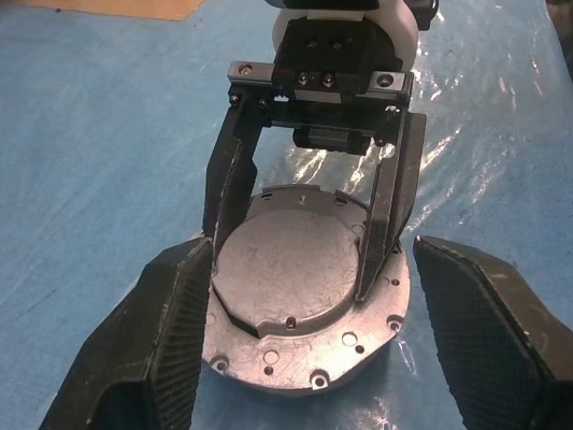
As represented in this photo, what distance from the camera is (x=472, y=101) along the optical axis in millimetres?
325

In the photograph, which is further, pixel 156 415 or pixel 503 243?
pixel 503 243

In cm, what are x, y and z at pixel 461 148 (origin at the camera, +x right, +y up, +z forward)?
(11.7, 4.4, 28.6)

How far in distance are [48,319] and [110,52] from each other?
0.947ft

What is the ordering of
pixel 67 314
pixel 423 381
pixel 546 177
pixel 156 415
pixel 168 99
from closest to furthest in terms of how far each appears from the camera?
1. pixel 156 415
2. pixel 423 381
3. pixel 67 314
4. pixel 546 177
5. pixel 168 99

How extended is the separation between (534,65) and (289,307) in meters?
0.34

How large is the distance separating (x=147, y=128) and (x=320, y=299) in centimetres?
21.1

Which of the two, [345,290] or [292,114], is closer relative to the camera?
[345,290]

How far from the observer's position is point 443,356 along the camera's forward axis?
3.66 inches

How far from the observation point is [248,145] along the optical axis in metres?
0.19

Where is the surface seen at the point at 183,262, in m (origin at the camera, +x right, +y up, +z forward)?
(-0.020, -0.010, 0.083)

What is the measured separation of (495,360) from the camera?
0.07m

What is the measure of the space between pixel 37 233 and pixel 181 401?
8.19 inches

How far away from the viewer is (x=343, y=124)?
0.619 ft

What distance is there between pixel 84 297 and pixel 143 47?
279 mm

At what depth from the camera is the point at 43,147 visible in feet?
0.97

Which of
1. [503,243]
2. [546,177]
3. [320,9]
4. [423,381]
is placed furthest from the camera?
[546,177]

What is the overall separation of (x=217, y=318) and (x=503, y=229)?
169 millimetres

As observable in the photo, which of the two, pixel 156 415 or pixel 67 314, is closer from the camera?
pixel 156 415

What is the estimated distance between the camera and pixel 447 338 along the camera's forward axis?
9.0 cm

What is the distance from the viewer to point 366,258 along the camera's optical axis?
154mm

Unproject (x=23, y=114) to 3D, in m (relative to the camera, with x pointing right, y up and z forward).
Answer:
(-0.212, 0.081, 0.328)

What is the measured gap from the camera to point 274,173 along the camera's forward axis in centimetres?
27.5
